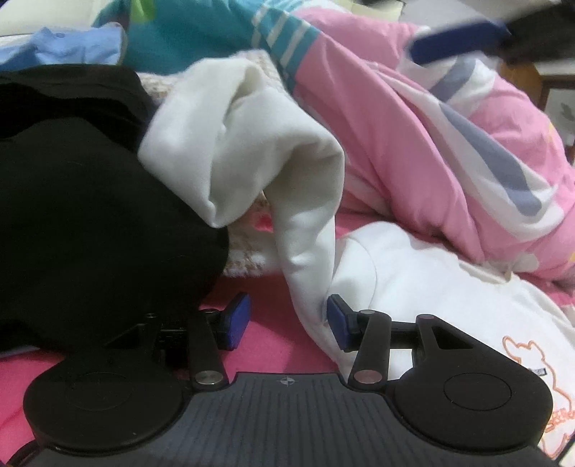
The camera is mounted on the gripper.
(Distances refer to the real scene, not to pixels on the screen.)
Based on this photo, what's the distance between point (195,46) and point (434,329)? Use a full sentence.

The direct distance between point (195,46) and point (434,329) works out to 34.6 centimeters.

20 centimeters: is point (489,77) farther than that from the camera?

yes

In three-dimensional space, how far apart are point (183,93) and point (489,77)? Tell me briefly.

The distance separating point (183,93) and point (489,77) is roughly 44.0 centimeters.

